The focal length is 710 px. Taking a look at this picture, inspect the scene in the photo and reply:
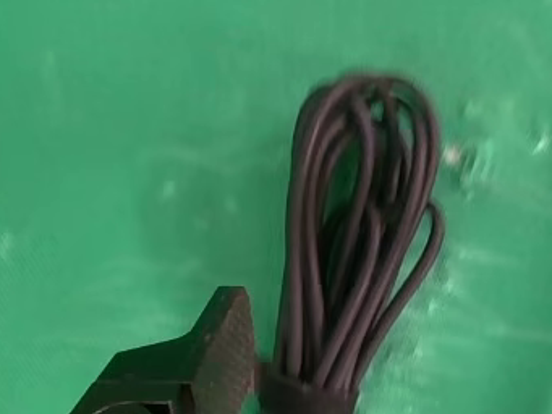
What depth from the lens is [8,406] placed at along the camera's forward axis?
0.718 feet

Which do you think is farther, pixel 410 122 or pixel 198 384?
pixel 410 122

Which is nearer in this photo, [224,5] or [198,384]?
[198,384]

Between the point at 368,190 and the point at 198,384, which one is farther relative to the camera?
the point at 368,190

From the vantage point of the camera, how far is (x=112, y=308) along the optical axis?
0.212 meters

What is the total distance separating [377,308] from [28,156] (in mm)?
104

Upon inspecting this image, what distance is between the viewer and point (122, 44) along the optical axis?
0.205 m

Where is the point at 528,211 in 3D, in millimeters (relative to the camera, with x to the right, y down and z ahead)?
(71, 1, 191)

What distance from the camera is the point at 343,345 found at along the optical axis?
0.183 metres

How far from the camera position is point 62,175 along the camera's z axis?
0.691 feet

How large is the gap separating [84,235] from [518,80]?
0.128 m

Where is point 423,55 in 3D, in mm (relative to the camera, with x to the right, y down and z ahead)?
(41, -42, 193)

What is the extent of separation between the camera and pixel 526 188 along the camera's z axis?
0.626ft

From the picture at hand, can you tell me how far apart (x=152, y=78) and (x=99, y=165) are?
0.028 meters

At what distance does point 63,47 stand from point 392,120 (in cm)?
9.0

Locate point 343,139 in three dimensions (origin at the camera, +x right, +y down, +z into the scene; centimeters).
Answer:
(1.8, -1.7, 18.4)

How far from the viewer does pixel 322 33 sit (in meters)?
0.197

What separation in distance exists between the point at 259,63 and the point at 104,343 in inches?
3.55

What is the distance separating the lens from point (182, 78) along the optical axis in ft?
0.668

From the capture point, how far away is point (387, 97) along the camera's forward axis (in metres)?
0.180
